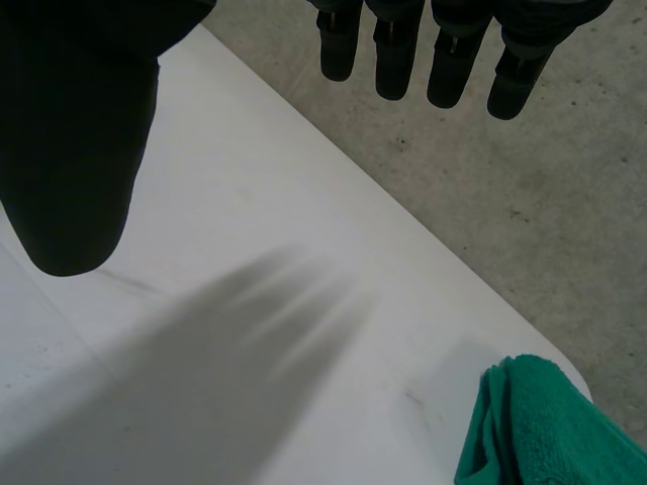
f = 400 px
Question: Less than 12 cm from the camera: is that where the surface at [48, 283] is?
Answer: No

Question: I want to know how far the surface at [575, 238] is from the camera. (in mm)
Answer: It's about 564 mm away.

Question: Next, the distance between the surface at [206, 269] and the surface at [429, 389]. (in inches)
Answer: 7.6 in

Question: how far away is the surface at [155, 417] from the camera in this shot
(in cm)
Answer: It's 17.1 cm away.

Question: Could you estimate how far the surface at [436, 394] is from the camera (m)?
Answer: About 0.310 m from the camera.

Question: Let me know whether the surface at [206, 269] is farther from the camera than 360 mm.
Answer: No

